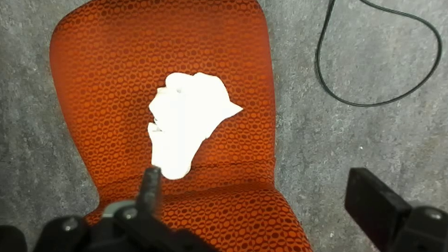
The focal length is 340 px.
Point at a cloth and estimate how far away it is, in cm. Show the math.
Position in the image: (192, 104)
Edge pixels: (151, 154), (218, 77)
Size in the image = √((218 − 151)² + (154 − 77)²) = 102 px
True size ≈ 24.8 cm
Distance = focal length × true size ÷ size in the image = 340 × 24.8 ÷ 102 = 82.7 cm
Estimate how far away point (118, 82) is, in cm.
79.4
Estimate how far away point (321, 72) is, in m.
1.26
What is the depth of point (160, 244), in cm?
9.2
